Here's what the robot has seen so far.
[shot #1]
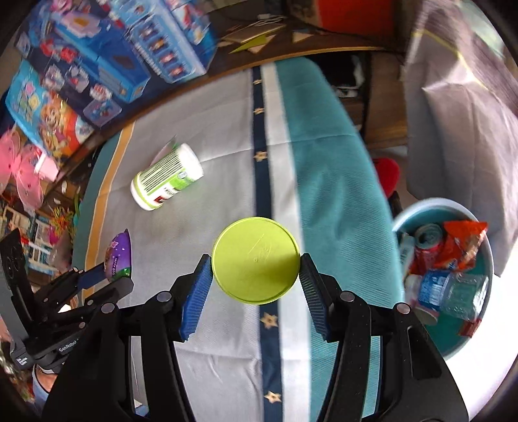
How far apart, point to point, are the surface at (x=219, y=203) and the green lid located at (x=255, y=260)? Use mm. 127
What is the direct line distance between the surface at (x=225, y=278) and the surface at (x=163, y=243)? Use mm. 159
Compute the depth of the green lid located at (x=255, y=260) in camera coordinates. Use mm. 117
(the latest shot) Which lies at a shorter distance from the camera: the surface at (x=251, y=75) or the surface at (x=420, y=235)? surface at (x=420, y=235)
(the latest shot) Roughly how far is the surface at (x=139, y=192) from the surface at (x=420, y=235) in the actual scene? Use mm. 422
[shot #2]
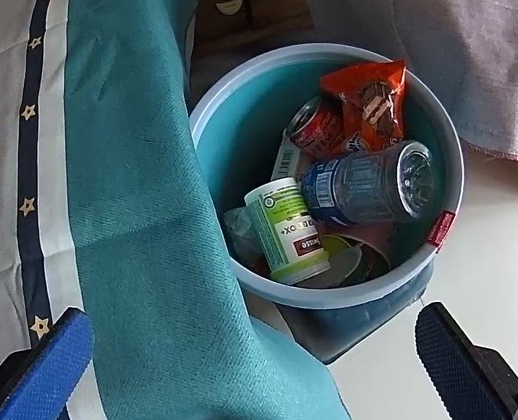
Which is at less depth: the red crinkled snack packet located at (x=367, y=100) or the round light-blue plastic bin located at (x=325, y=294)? round light-blue plastic bin
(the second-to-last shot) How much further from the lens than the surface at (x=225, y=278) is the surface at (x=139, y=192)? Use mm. 105
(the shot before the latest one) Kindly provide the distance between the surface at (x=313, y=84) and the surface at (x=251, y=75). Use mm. 129
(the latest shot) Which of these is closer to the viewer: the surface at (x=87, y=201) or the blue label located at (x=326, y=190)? surface at (x=87, y=201)
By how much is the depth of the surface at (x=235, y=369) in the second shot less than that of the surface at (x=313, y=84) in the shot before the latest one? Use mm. 52
